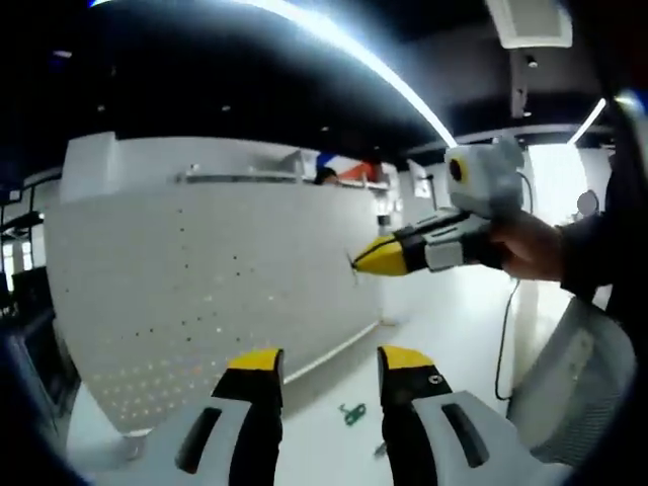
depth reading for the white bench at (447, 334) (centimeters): 43
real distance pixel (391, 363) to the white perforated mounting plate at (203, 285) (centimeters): 27
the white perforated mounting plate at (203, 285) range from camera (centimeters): 27
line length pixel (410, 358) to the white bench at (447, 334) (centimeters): 45
